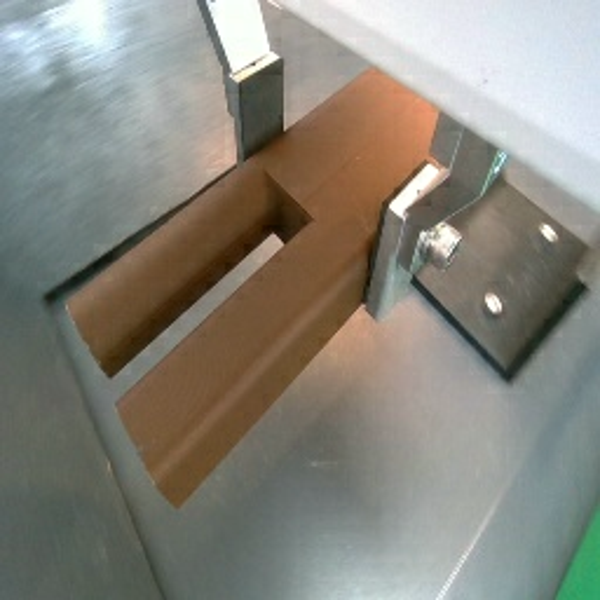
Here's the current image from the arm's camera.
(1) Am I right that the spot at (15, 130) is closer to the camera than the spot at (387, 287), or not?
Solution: no
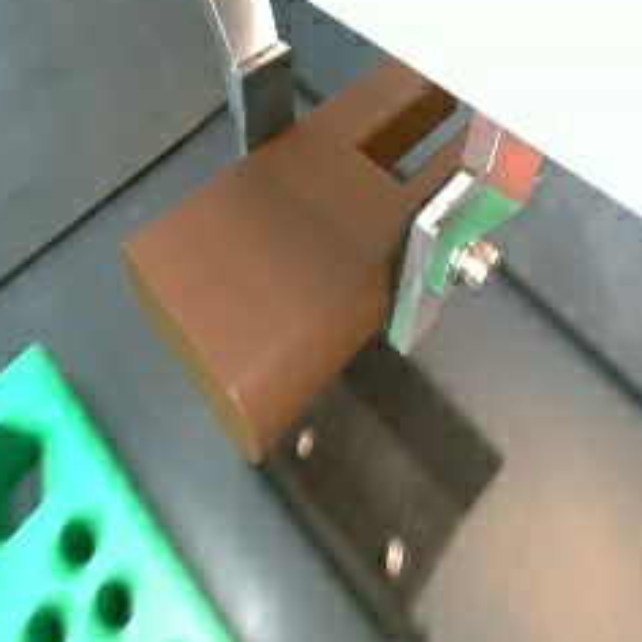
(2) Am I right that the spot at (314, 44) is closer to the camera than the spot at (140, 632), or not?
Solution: no
